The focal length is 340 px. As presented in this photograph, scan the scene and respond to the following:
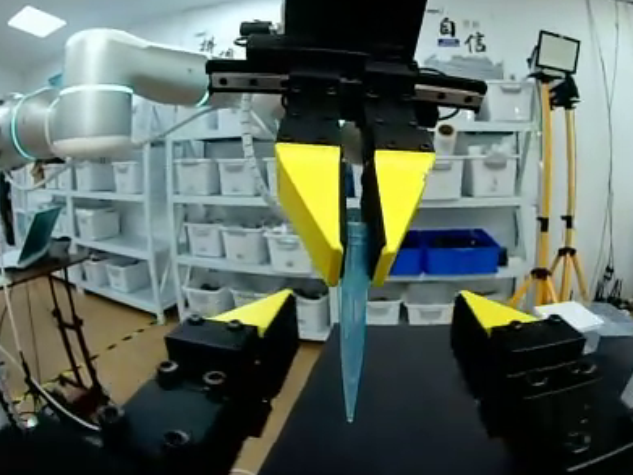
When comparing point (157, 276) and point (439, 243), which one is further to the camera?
point (157, 276)

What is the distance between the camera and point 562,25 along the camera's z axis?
1.724 m

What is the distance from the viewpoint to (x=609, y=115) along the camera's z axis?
1750mm

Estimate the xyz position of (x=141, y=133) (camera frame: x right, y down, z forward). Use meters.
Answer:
(-1.350, -0.698, 2.258)

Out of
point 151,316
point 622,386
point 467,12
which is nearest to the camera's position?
point 622,386

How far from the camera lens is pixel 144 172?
2.228 meters

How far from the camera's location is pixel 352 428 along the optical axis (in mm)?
432

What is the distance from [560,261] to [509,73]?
1.418m

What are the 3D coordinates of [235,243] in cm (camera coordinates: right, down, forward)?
(-51.0, 5.2, 211.8)

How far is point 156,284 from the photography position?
93.26 inches

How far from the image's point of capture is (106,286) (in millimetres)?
2706

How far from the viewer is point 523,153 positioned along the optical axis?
1.837 meters

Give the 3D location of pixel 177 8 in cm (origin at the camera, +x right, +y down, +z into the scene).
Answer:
(-142.8, -201.3, 249.7)

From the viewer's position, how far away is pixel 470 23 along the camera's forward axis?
194.3 centimetres

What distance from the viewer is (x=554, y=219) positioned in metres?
1.983

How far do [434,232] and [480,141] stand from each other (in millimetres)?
685

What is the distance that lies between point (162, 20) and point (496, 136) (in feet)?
10.441

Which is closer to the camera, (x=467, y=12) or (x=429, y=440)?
(x=429, y=440)

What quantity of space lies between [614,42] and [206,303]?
12.190 ft

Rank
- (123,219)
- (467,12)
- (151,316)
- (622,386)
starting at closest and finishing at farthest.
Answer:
(622,386)
(467,12)
(151,316)
(123,219)

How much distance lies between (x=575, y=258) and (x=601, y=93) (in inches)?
53.49

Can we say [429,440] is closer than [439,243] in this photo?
Yes

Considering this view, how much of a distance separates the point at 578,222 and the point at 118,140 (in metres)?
2.671
